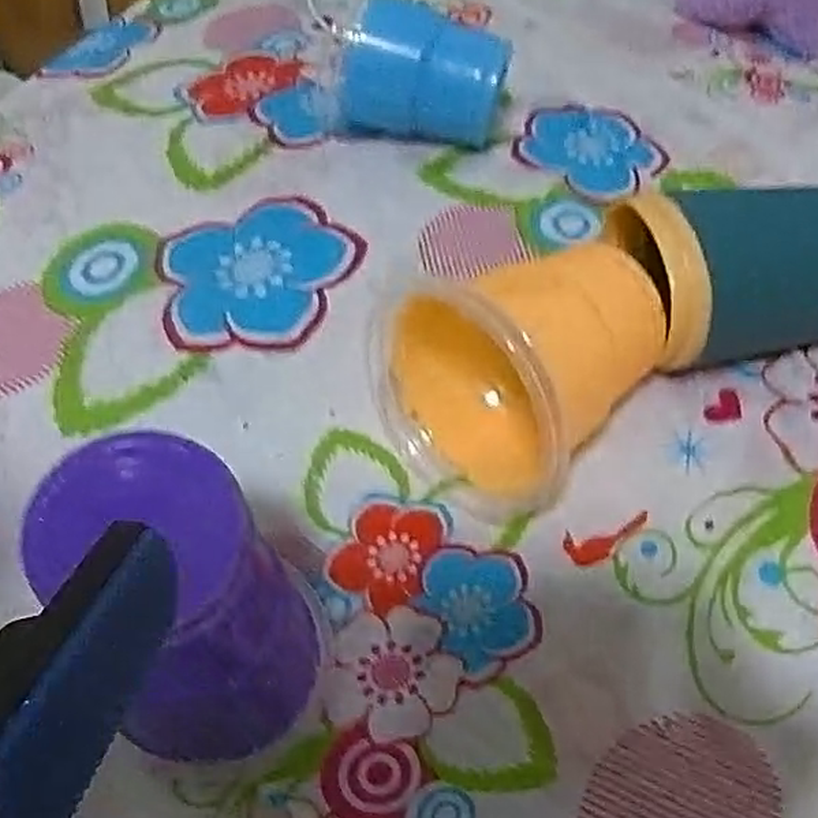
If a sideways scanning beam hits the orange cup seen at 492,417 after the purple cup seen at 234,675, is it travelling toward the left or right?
right
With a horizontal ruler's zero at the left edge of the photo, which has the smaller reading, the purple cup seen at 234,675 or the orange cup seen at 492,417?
the purple cup
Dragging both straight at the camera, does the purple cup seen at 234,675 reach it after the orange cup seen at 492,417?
no
